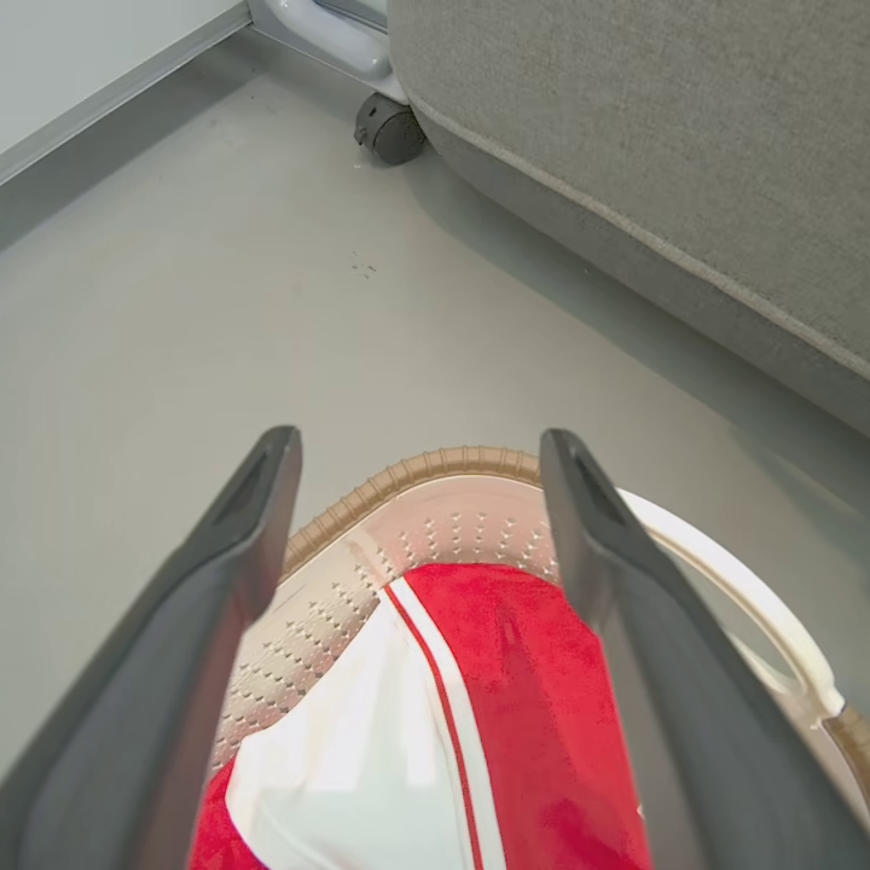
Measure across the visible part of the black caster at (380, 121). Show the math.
True size ≈ 6.1 cm
Endpoints: (362, 103), (415, 156)
Size in the image = sqrt((415 - 362)^2 + (156 - 103)^2) = 75 px
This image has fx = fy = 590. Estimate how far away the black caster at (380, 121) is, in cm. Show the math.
Depth = focal length * true size / size in the image = 590 * 6.1 / 75 = 48.0 cm
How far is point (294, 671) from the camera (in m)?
0.278
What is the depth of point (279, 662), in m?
0.263
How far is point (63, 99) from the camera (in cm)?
45.3
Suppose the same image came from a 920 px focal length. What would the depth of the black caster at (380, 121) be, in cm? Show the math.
Depth = focal length * true size / size in the image = 920 * 6.1 / 75 = 74.8 cm
